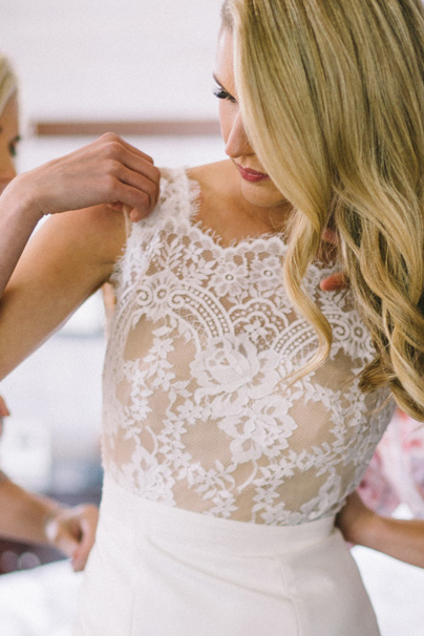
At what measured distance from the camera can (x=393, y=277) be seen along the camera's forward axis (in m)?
1.15

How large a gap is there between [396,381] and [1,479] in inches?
35.2

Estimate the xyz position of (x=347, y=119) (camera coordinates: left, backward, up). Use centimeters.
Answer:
(-13, -109, 19)

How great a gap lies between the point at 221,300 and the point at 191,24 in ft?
8.73

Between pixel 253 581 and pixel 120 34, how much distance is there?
9.53 feet

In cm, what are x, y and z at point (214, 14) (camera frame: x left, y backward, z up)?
(-1, -362, 96)

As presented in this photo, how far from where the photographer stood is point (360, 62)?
1.09 m

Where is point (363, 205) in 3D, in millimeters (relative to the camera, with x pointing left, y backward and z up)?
(-152, -1112, 112)

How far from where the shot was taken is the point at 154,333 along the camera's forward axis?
117cm

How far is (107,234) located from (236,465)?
11.2 inches

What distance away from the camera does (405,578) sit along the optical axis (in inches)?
101

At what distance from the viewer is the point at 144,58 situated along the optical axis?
3.75 metres

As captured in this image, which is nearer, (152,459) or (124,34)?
(152,459)

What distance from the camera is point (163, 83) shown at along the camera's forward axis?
372cm

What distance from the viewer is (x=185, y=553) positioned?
118 cm

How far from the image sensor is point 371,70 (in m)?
1.09

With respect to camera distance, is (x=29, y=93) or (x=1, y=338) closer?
(x=1, y=338)

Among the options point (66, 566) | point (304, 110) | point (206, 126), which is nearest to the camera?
point (304, 110)

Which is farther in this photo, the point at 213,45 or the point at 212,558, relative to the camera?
the point at 213,45

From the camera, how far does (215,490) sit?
3.86ft

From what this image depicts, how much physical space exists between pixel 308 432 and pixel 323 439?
23 mm

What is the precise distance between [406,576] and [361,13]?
5.82 feet

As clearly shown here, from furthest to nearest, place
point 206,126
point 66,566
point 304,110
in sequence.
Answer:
point 206,126, point 66,566, point 304,110
